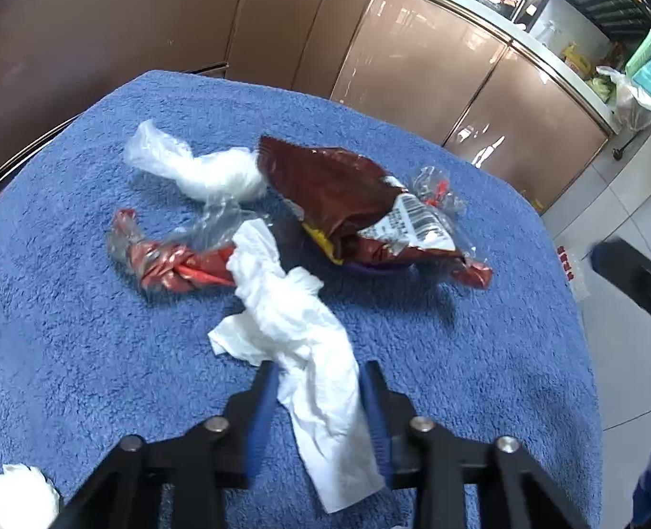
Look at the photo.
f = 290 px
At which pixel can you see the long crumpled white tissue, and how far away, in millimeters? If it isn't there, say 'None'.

(305, 348), 111 millimetres

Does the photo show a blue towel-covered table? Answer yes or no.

Yes.

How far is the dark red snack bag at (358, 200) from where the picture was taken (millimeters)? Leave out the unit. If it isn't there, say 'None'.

123

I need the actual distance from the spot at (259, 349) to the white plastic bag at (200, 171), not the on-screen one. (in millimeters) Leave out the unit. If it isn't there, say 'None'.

103

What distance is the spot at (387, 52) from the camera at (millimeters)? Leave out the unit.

782

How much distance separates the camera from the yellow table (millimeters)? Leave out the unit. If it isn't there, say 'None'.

None

